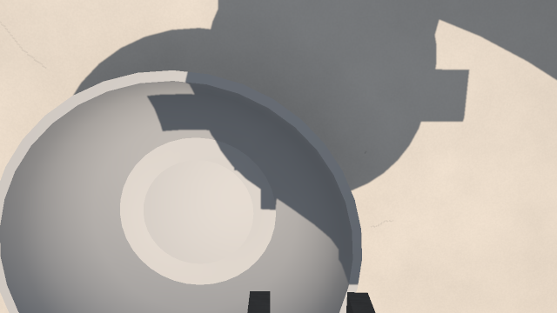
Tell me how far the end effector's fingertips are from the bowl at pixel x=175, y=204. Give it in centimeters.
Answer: Around 7.4 cm.
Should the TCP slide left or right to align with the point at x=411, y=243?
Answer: Right.
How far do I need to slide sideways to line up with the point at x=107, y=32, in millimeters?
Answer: 74 mm left.
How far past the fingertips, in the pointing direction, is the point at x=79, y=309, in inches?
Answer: Around 1.1 in.
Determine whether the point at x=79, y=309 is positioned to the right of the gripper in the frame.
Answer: Nope.
